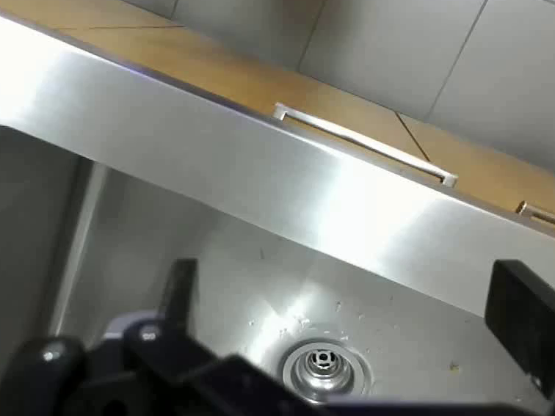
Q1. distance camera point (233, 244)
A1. Approx. 67.1 centimetres

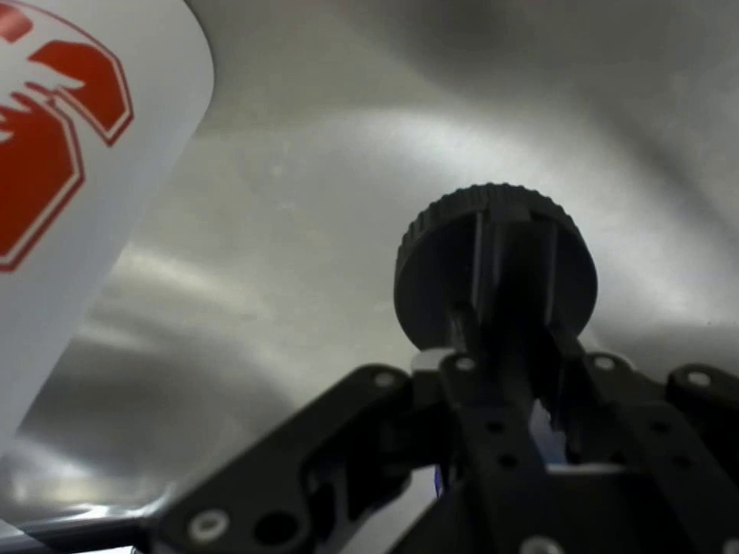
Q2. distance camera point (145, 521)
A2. Approx. 63.6 centimetres

